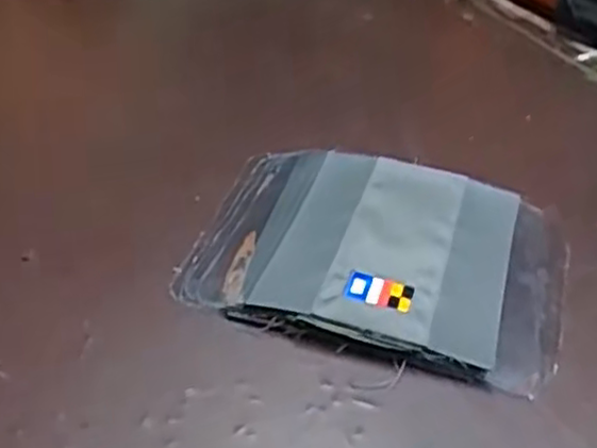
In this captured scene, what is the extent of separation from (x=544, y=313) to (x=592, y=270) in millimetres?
82

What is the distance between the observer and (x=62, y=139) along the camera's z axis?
3.964 feet

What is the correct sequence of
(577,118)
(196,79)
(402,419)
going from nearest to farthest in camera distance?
(402,419)
(577,118)
(196,79)

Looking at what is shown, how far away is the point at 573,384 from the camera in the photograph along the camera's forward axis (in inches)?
20.51

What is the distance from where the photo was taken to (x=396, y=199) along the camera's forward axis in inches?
25.64

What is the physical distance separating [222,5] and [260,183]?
543 millimetres

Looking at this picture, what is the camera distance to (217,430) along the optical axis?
471 millimetres

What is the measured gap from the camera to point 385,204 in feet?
2.118

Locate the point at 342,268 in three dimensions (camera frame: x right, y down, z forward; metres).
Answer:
(0.033, 0.034, 0.577)

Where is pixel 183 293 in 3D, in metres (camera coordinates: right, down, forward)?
(-0.086, 0.052, 0.573)

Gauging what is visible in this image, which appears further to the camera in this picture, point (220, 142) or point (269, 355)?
point (220, 142)

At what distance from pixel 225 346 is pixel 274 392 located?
0.053 m

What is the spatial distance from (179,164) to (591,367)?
932 millimetres

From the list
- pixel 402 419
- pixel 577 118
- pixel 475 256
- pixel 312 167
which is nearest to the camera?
pixel 402 419

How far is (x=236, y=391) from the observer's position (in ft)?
1.629

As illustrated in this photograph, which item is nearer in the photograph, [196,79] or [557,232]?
[557,232]

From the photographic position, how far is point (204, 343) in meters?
0.533

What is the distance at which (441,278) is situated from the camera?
585mm

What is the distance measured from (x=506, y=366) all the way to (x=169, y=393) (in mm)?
226

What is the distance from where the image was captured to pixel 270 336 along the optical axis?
53.8cm

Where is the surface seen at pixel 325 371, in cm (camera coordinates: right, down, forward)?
(1.8, 10.0, 51.5)

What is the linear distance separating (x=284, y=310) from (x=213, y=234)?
120 millimetres

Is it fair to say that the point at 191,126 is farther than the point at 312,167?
Yes
